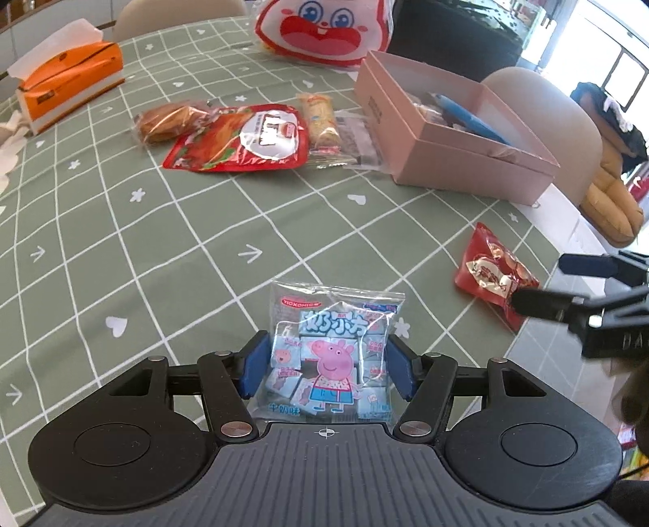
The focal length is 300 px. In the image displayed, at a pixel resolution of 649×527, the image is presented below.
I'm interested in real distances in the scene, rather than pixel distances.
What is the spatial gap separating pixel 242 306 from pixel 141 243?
3.50 inches

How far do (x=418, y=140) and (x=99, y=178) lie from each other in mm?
280

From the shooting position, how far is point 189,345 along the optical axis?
0.155 meters

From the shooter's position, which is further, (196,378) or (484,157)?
(484,157)

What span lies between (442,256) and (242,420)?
20.3cm

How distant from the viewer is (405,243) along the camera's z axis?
0.226 metres

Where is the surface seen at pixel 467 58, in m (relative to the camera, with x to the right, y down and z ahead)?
(0.954, -1.405, 1.513)

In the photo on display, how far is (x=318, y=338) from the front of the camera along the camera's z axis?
5.59 inches

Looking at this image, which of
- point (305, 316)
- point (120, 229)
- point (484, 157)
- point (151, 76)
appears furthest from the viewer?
point (151, 76)

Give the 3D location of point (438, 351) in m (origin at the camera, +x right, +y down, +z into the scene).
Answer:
(0.074, 0.055, 0.185)

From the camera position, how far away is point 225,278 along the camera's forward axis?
183 mm

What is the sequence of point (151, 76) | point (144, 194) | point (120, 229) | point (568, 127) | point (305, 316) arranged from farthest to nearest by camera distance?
1. point (568, 127)
2. point (151, 76)
3. point (144, 194)
4. point (120, 229)
5. point (305, 316)

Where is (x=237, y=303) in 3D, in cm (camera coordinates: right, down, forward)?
(-5.2, 2.1, 17.6)

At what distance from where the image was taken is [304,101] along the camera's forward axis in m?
0.296

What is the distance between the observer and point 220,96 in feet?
1.000

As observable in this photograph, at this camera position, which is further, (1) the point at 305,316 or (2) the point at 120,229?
(2) the point at 120,229

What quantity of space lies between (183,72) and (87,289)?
34.6 centimetres

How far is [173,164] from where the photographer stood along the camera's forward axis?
0.228 m

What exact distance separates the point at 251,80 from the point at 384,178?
0.774 feet

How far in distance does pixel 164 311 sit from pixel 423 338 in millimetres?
163

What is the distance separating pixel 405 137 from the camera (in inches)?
9.46

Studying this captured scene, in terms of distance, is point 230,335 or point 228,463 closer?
point 228,463

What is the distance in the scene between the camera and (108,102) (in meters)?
0.274
